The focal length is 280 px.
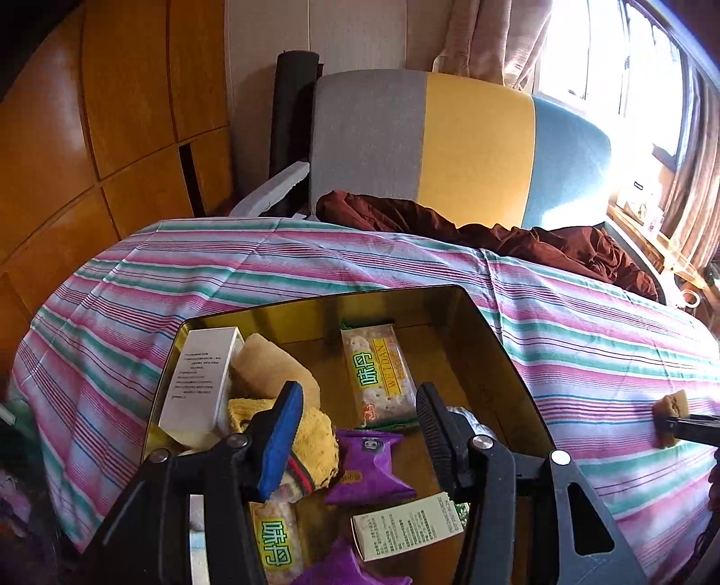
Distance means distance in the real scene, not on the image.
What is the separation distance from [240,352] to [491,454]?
0.18m

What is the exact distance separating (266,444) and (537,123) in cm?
105.7

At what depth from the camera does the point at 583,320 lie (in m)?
0.29

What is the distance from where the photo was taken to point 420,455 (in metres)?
0.19

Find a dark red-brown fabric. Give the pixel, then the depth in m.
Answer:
(517,234), 0.395 m

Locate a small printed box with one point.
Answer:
(407,524)

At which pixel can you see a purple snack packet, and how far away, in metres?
(369, 468), 0.150 metres

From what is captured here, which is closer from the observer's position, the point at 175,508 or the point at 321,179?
the point at 175,508

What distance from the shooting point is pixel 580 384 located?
8.75 inches

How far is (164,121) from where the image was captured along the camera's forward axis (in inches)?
23.97

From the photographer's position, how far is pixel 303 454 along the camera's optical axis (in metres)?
0.14

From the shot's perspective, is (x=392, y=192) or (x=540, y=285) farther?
(x=392, y=192)

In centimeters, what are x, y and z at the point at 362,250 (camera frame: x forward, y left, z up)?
(38.9, -0.7, 9.2)

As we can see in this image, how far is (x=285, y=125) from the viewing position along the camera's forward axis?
2.714 ft

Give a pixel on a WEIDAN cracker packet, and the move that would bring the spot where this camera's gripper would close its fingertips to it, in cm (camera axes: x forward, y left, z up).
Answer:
(378, 378), offset (8.8, -1.6, -1.7)

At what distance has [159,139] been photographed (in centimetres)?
62.6

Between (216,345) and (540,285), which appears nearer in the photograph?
(216,345)

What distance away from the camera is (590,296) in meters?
0.34

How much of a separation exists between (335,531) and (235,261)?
0.37m

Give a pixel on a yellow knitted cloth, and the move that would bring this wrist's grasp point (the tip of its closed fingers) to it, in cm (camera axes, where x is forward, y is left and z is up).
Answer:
(314, 443), offset (1.3, 2.4, -3.8)

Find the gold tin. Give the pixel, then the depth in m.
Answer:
[476, 324], 0.228 m

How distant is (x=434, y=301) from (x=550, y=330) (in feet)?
0.54

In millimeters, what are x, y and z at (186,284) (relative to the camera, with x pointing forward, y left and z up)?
(345, 249, 43)
